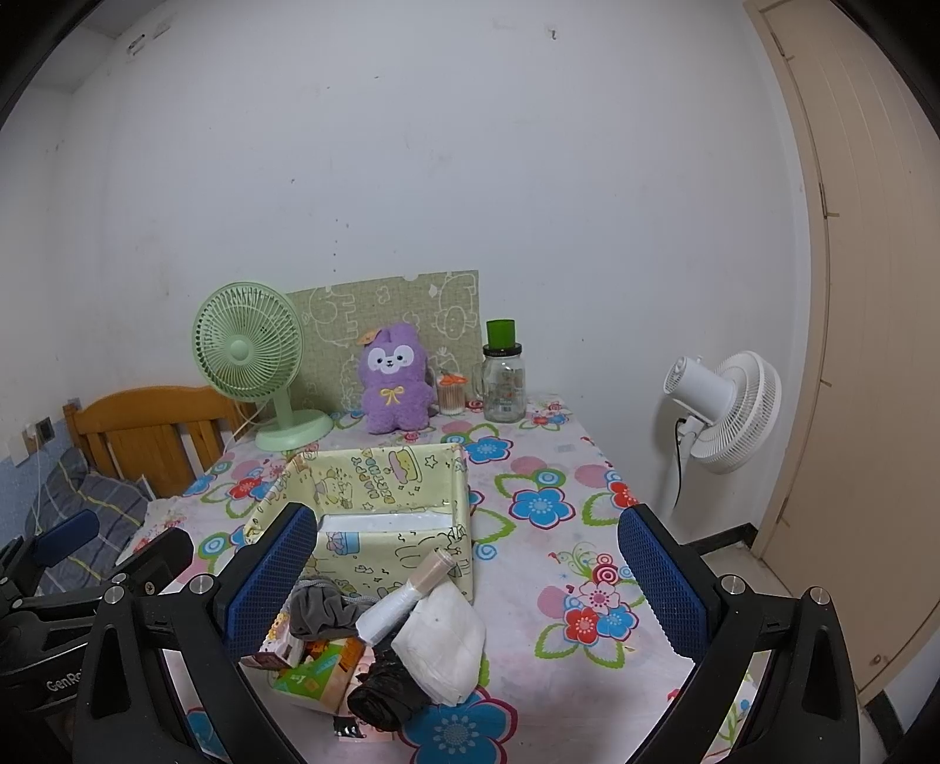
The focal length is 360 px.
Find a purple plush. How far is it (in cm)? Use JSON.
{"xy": [396, 399], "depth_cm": 64.7}
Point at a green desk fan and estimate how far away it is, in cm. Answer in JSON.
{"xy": [246, 329], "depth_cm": 50.1}
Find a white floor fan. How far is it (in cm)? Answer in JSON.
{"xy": [732, 404], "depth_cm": 61.0}
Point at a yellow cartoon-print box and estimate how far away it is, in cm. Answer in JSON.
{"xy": [393, 505], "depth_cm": 40.6}
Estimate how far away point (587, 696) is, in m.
0.190
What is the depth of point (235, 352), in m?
0.500
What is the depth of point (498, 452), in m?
0.563
